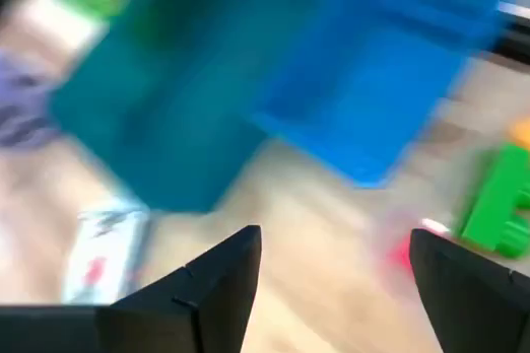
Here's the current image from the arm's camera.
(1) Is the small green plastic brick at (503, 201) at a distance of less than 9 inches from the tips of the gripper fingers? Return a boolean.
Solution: true
